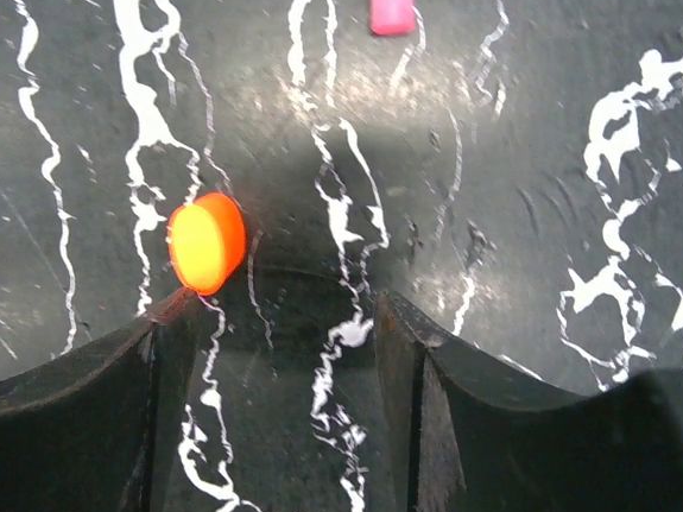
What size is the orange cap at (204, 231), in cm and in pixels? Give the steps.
Real size ~ 2.5 cm
Edges: (193, 201), (224, 284)
Size in pixels = sqrt((224 - 193)**2 + (284 - 201)**2) = 89 px
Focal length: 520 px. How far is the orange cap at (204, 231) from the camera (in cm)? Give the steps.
Depth = focal length * real size / size in pixels = 520 * 2.5 / 89 = 14.6 cm
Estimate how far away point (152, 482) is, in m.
0.104
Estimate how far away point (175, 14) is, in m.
0.162
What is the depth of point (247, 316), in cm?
18.0
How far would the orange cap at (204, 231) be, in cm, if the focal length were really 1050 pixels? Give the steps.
Depth = focal length * real size / size in pixels = 1050 * 2.5 / 89 = 29.5 cm
